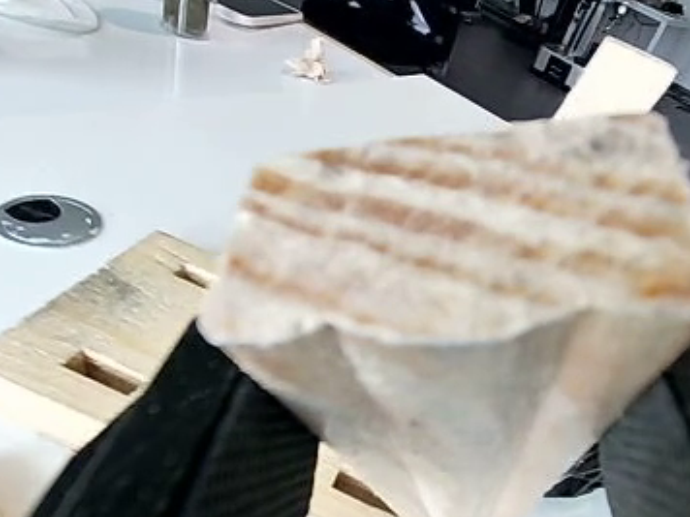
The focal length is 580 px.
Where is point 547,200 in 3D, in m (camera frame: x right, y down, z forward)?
(0.022, -0.006, 0.061)

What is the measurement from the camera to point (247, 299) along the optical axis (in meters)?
0.06

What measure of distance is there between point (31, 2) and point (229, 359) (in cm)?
74.6

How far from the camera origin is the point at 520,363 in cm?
5.9

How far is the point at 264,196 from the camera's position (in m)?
0.07

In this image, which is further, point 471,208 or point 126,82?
point 126,82

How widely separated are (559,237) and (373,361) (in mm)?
23

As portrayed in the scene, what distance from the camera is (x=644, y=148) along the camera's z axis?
0.204 ft

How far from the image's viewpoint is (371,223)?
6.5 centimetres

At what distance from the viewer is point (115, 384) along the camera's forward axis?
12.00 inches

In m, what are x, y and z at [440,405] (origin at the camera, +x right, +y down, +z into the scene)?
(0.011, 0.017, 0.066)

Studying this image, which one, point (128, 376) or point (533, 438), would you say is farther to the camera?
point (128, 376)

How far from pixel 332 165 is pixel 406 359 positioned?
0.03 meters

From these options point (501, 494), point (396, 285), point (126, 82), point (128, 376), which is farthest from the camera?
point (126, 82)

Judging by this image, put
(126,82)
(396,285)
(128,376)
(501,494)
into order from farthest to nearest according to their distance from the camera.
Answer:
1. (126,82)
2. (128,376)
3. (501,494)
4. (396,285)

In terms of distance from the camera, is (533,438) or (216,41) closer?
(533,438)

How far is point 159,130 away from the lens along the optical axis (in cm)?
55.4

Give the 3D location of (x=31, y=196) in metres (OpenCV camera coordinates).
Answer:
(-0.203, -0.041, 0.432)

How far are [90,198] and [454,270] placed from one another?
437mm

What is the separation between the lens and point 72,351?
307 millimetres

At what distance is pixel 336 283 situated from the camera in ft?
0.20

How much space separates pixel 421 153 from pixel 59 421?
0.27 m

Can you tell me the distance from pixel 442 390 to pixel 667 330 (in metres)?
0.02
